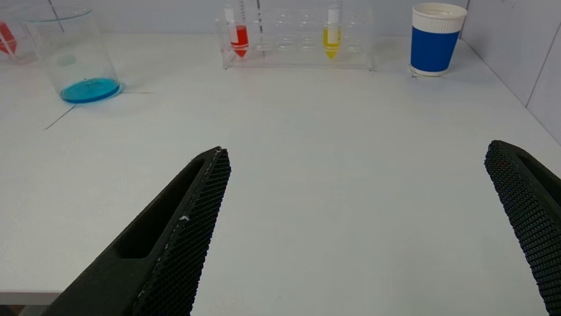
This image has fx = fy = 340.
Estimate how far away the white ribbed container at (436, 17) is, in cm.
50.3
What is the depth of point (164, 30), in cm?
67.5
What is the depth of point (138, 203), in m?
0.299
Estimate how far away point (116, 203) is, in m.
0.299
